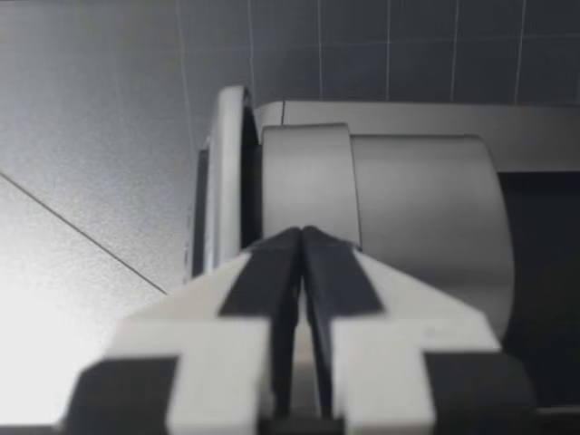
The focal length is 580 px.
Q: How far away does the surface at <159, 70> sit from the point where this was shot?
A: 41.9 cm
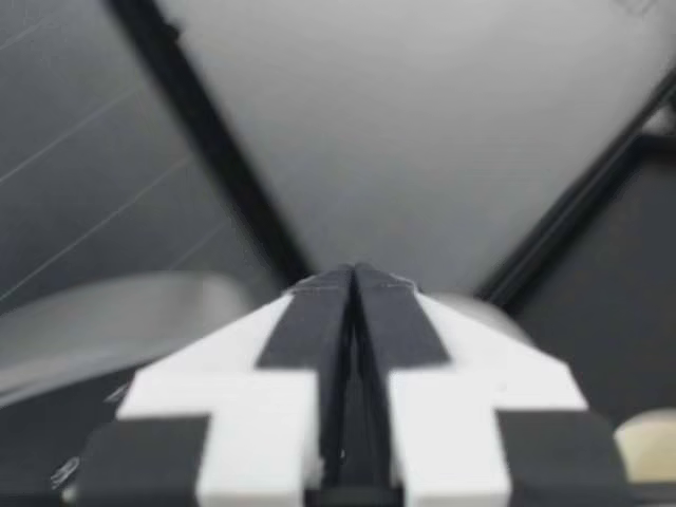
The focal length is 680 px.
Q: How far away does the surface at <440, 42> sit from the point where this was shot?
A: 46.2 cm
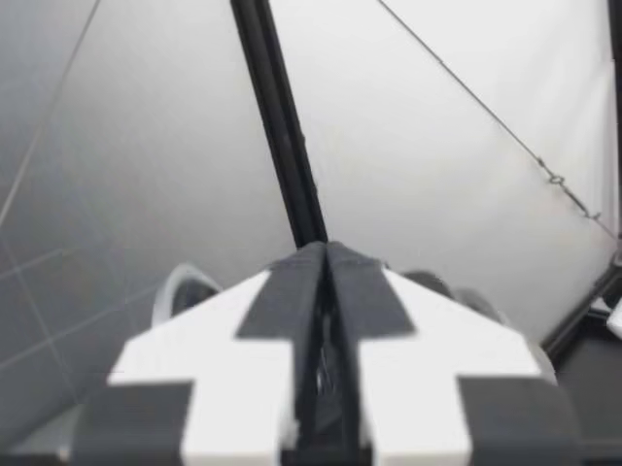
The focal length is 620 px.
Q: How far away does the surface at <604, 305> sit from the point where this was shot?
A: 66.8 cm
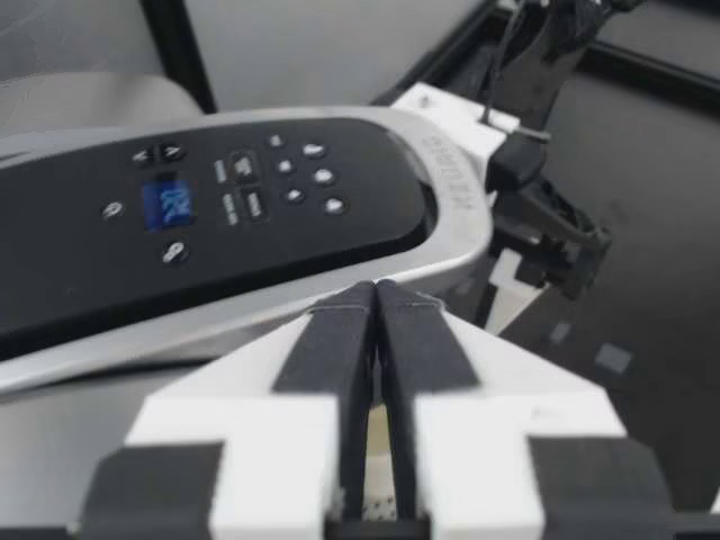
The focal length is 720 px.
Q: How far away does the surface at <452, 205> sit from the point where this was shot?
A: 28.1 cm
